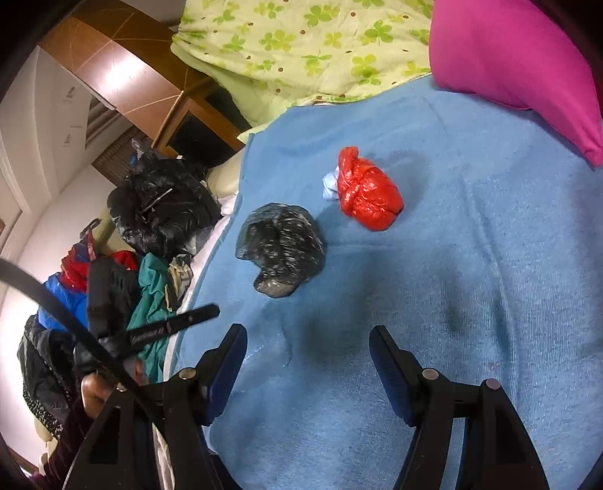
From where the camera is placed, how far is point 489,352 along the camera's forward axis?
0.10m

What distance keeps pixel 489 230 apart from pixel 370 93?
603 millimetres

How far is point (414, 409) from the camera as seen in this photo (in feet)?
0.20

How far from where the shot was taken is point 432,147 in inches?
8.72

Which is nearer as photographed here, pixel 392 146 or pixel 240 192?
pixel 392 146

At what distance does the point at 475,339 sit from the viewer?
0.11 meters

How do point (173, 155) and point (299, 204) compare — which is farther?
point (173, 155)

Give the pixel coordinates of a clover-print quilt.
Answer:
(302,45)

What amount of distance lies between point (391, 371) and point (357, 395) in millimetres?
86

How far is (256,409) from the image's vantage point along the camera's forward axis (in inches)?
7.96

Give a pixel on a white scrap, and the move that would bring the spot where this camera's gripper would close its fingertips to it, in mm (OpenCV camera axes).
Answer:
(330, 187), offset (31, -136, 154)

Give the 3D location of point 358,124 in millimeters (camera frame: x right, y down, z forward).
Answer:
(107, -280, 390)

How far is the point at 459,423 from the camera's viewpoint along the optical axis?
0.09 meters

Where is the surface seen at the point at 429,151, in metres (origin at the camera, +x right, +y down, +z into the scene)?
(0.147, -0.135, 0.222)

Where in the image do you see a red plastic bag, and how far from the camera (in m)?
(368, 200), 0.201 m

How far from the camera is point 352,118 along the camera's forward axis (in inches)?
16.86

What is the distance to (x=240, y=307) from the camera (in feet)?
1.06

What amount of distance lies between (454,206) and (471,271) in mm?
66

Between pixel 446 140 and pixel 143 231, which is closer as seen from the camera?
pixel 446 140

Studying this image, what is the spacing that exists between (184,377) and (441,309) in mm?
158
